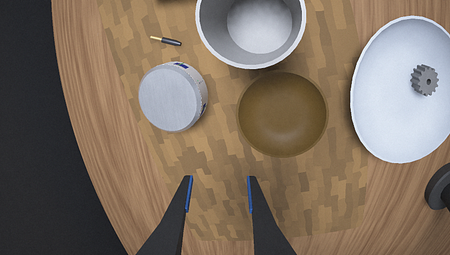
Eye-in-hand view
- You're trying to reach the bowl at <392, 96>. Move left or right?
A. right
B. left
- A
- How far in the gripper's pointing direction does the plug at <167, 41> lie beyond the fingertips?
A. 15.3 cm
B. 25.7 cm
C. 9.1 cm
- A
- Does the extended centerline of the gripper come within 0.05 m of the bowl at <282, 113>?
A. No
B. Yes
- A
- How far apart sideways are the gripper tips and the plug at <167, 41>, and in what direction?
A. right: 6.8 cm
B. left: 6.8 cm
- B
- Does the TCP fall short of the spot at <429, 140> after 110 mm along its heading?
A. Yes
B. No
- B
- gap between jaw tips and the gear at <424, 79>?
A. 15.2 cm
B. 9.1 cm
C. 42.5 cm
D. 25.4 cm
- D
